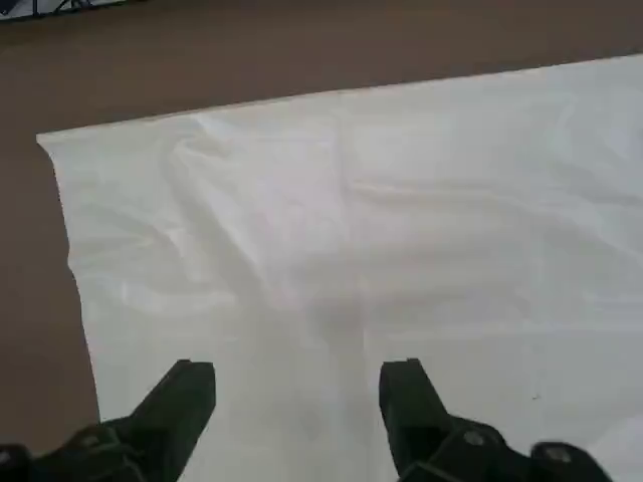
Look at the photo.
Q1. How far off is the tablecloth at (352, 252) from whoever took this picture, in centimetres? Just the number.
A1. 58.6

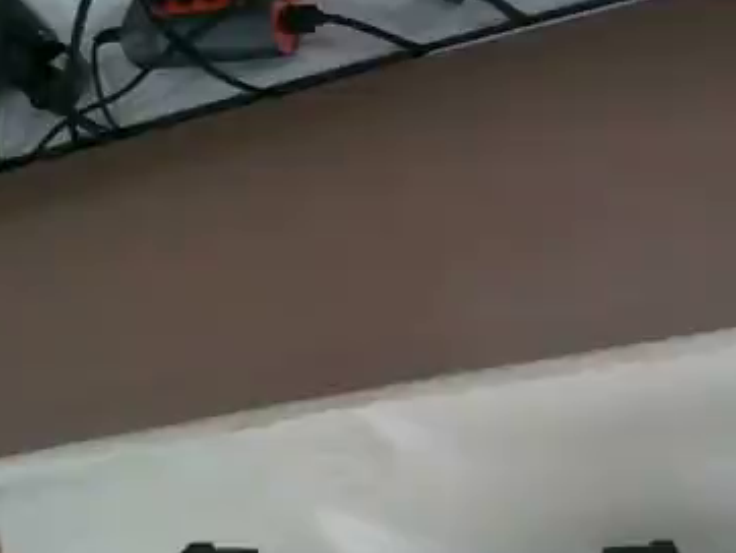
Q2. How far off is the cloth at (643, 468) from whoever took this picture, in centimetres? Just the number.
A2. 34.7

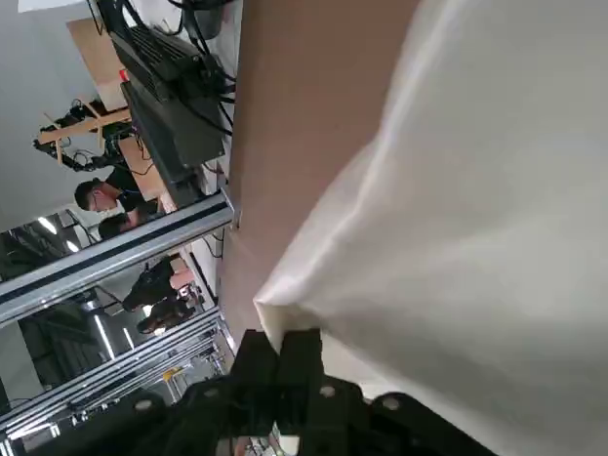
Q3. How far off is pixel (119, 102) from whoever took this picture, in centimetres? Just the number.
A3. 102.3

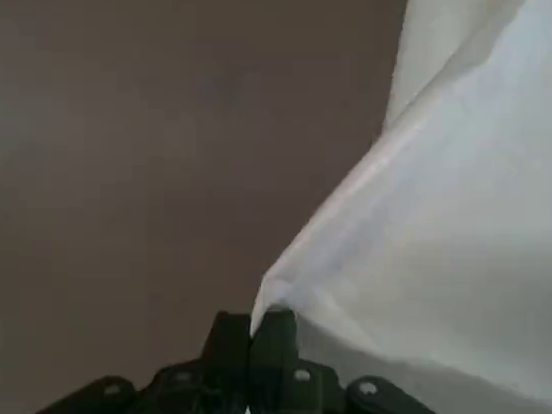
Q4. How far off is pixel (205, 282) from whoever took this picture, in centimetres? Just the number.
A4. 25.6

